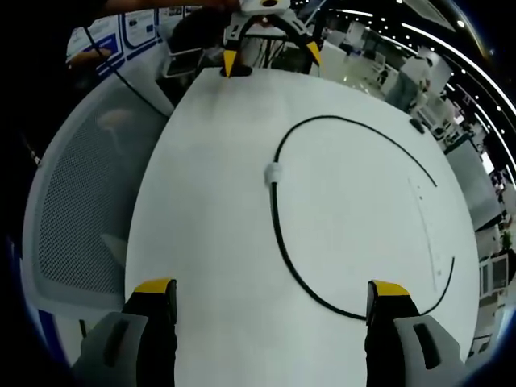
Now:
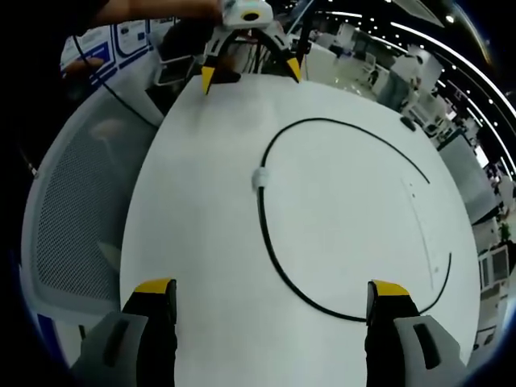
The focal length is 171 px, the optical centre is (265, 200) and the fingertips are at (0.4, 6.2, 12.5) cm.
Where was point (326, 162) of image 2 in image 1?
[338, 160]
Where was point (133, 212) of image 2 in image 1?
[140, 205]
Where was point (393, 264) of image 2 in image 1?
[398, 266]
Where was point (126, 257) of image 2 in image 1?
[133, 252]
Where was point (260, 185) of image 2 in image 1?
[273, 181]
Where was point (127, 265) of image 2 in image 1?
[133, 260]
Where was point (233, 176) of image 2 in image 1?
[245, 171]
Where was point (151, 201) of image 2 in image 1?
[159, 194]
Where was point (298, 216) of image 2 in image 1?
[310, 214]
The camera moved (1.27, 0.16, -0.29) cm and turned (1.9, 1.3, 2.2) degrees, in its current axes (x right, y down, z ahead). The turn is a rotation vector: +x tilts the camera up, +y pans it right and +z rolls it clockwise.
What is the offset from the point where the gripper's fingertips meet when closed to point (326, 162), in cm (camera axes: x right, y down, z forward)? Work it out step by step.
Same point in image 1: (338, 160)
Lens distortion: small
Corrected for the turn = (338, 160) rotated by (-1.9, -1.3, -2.2) degrees = (331, 164)
Shift in x = 331 - 326 = 5 px, too small to triangulate
Estimated depth ≈ 30.6 cm
Right of the camera ≈ 11.6 cm
Down from the camera ≈ -7.2 cm
Offset = (right, down, depth) - fingertips = (11.6, -7.2, 30.6) - (0.4, 6.2, 12.5) = (11.2, -13.4, 18.1) cm
If I closed now, would that point be between the fingertips? no
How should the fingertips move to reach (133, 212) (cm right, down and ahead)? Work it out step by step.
Same point in image 1: (140, 205)
Lens distortion: too large to triangulate
Estimated depth ≈ 20.6 cm
Right of the camera ≈ -20.3 cm
Down from the camera ≈ 1.9 cm
Offset = (right, down, depth) - fingertips = (-20.3, 1.9, 20.6) - (0.4, 6.2, 12.5) = (-20.7, -4.3, 8.1) cm
If I closed now, would that point be between the fingertips? no
